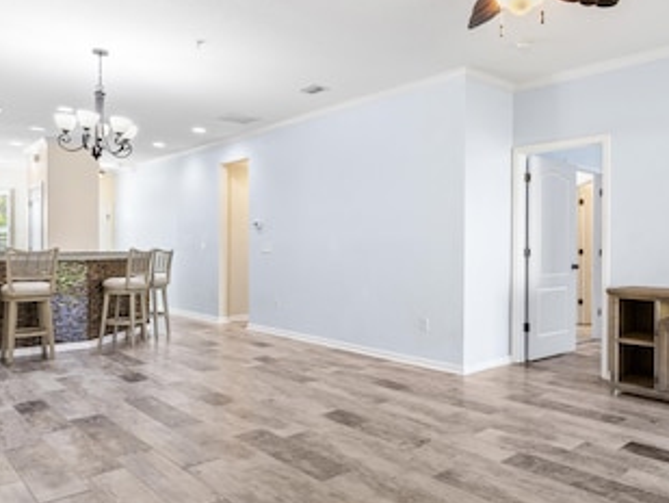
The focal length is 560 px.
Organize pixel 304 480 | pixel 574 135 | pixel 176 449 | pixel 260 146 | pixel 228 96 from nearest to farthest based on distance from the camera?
1. pixel 304 480
2. pixel 176 449
3. pixel 574 135
4. pixel 228 96
5. pixel 260 146

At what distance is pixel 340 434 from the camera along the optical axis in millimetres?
3352

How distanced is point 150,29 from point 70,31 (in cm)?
59

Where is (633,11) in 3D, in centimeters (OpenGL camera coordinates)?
(198, 158, -346)

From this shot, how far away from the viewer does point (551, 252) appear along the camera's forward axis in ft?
17.7

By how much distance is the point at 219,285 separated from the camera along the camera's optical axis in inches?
337

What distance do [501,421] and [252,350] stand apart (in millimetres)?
3315

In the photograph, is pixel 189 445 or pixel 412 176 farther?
pixel 412 176

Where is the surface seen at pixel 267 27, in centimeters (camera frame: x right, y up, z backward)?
(-44, 160, -411)

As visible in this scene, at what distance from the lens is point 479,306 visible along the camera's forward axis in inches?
194

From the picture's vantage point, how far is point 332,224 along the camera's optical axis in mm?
6291

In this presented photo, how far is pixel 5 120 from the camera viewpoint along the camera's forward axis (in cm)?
770

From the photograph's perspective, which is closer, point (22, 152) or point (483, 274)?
point (483, 274)

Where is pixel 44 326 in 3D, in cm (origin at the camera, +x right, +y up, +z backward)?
(-273, -72, -593)

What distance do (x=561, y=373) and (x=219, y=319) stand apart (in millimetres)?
5271

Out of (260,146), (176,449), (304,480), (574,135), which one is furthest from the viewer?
(260,146)

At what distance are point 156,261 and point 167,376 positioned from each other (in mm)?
2355

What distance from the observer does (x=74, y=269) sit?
647 centimetres

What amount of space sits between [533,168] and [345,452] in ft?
11.2

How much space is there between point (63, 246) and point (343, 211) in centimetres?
529

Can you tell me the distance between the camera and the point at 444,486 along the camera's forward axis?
2.57m

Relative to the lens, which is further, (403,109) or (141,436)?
(403,109)

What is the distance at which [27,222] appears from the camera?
38.3 feet
